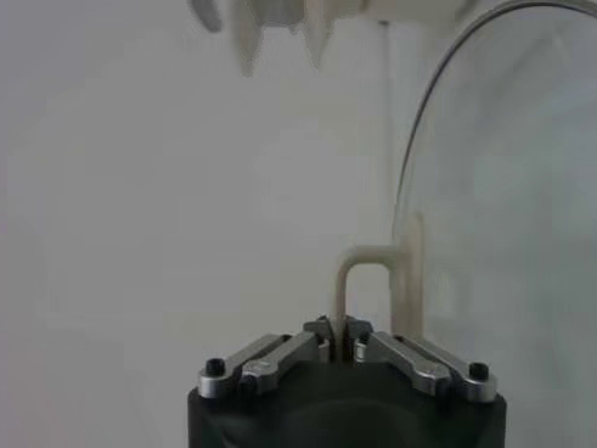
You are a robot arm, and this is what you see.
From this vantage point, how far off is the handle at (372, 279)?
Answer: Depth: 60.1 centimeters.
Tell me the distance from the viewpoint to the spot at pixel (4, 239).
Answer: Maybe 61.9 centimeters.
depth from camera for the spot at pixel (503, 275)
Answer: The depth is 28.3 centimeters.
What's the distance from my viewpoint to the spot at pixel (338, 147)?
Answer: Looks like 60.9 centimeters.
